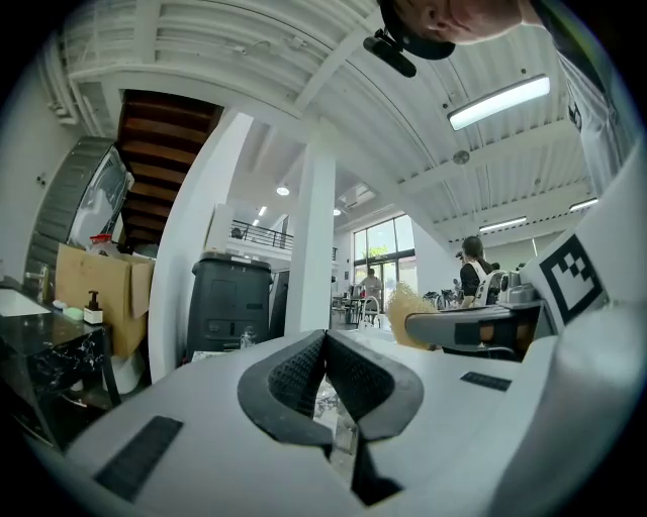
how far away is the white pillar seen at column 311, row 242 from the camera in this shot About 1.03 m.
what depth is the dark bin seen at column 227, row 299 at Its depth is about 0.92 m.
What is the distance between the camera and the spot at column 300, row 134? 1.35 m from the camera.
